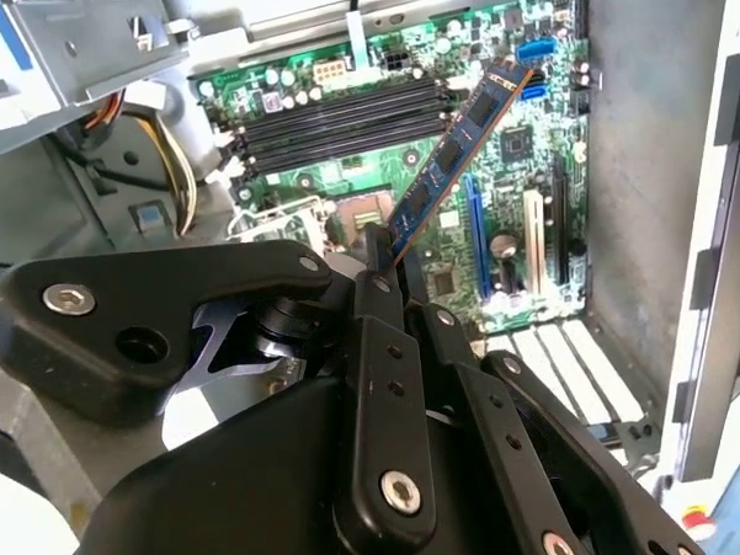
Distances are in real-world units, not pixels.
[INFO] direct distance pixel (329, 54)–pixel (123, 415): 0.28 m
[INFO] more distant of pixel (123, 415) / pixel (583, 230): Pixel (583, 230)
[INFO] estimated 3D distance, pixel (102, 15) to pixel (558, 298): 0.36 m
[INFO] distance from camera to pixel (558, 298): 0.40 m
